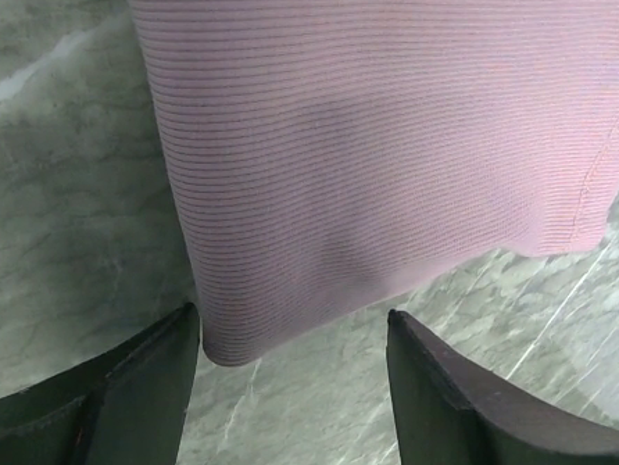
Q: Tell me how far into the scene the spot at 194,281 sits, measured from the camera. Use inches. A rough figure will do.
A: roughly 5 inches
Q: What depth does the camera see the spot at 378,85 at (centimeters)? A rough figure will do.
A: roughly 13 centimeters
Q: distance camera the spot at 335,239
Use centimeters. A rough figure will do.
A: roughly 14 centimeters
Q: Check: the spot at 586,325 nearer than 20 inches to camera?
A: yes
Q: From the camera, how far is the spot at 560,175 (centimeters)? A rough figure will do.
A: roughly 18 centimeters
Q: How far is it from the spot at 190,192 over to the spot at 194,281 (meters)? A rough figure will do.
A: roughly 0.03 meters
